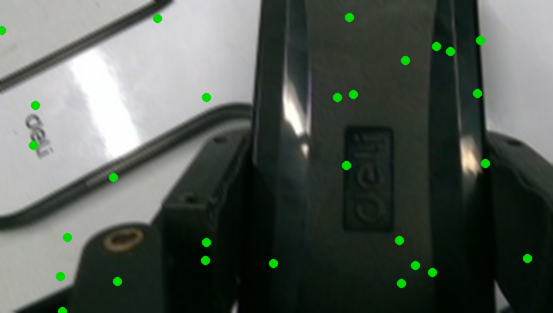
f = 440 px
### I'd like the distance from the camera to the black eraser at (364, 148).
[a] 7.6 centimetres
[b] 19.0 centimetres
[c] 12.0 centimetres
[a] 7.6 centimetres

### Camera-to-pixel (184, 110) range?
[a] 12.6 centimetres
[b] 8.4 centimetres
[a] 12.6 centimetres

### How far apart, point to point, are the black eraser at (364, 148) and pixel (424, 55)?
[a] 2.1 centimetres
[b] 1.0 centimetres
[a] 2.1 centimetres

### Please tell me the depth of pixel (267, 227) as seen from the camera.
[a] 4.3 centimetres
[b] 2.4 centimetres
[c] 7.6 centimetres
[c] 7.6 centimetres

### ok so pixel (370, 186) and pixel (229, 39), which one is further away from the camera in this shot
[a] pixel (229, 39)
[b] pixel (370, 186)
[a] pixel (229, 39)

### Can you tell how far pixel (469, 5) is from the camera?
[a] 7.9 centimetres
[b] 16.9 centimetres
[a] 7.9 centimetres

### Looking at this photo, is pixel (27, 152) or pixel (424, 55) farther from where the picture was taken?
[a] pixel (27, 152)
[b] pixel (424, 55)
[a] pixel (27, 152)

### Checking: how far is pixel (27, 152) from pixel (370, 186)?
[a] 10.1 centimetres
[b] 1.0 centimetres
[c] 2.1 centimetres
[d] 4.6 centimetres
[a] 10.1 centimetres

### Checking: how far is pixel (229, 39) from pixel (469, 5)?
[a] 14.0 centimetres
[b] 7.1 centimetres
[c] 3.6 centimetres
[b] 7.1 centimetres

